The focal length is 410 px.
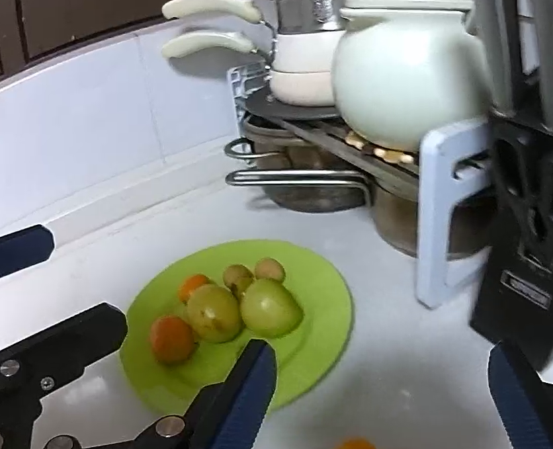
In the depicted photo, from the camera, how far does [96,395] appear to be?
328 mm

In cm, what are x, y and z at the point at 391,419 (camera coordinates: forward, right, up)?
(26.4, 7.7, -14.2)

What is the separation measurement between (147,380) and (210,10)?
1.350 feet

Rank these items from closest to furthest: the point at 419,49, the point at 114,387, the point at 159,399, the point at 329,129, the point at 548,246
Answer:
1. the point at 548,246
2. the point at 419,49
3. the point at 159,399
4. the point at 114,387
5. the point at 329,129

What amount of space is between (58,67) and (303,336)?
1.535ft

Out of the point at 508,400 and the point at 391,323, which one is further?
the point at 391,323

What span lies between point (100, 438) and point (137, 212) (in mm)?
370

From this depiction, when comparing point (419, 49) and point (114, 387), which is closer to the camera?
point (419, 49)

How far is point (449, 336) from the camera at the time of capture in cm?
31.5

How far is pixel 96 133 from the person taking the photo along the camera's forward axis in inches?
21.23

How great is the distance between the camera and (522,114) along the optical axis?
19.5cm

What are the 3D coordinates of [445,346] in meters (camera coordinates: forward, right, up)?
(0.307, 0.137, -0.103)

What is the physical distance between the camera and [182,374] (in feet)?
1.076

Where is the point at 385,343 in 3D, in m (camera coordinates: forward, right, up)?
(0.324, 0.089, -0.101)

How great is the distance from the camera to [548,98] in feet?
0.548

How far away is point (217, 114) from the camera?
0.609 meters

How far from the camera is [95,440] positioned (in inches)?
11.30

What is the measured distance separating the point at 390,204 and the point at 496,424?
23.6cm

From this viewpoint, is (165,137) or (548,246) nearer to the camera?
(548,246)

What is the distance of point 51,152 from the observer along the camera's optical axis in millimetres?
518

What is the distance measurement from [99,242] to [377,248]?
1.263ft

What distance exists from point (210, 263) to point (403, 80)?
0.900 feet

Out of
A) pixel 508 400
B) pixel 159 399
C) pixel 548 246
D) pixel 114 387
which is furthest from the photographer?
pixel 114 387
